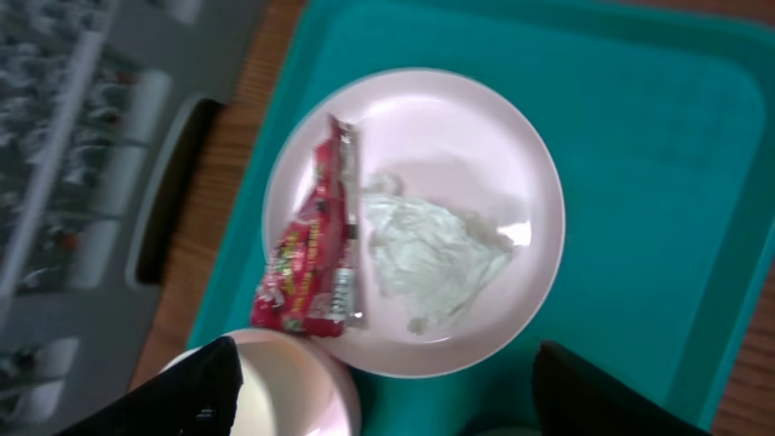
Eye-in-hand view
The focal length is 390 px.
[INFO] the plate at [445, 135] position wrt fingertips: Right by 3.7 centimetres, then up by 1.5 centimetres, then forward by 17.5 centimetres.
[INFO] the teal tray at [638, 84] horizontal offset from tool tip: Right by 14.7 centimetres.
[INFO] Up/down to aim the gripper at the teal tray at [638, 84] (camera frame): Up.
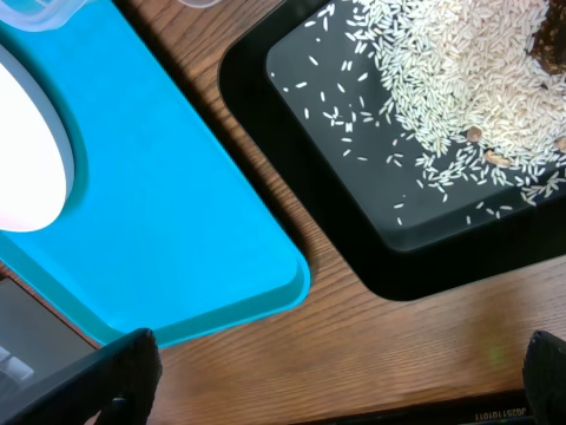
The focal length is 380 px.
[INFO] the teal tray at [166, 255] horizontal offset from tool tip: Left by 15.6 centimetres.
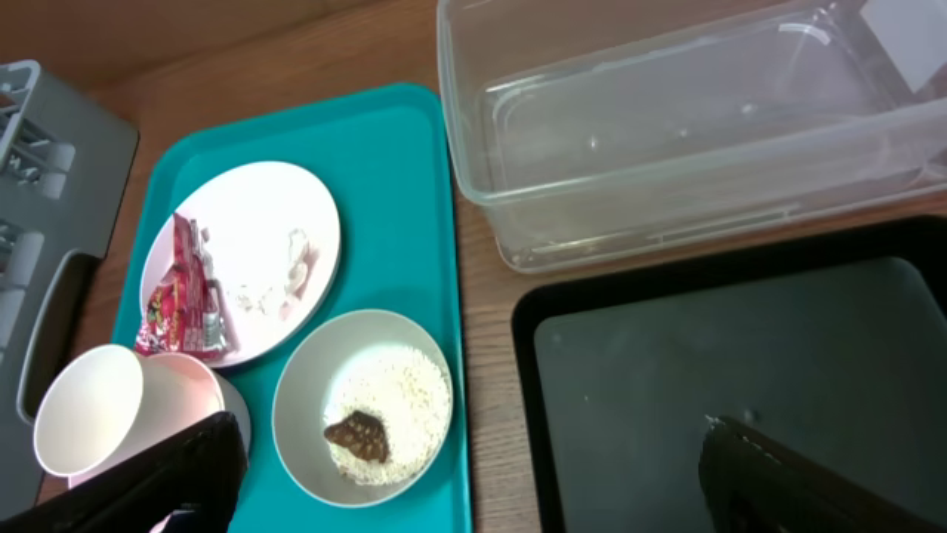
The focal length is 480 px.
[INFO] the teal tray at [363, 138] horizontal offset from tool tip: Left by 10.2 centimetres.
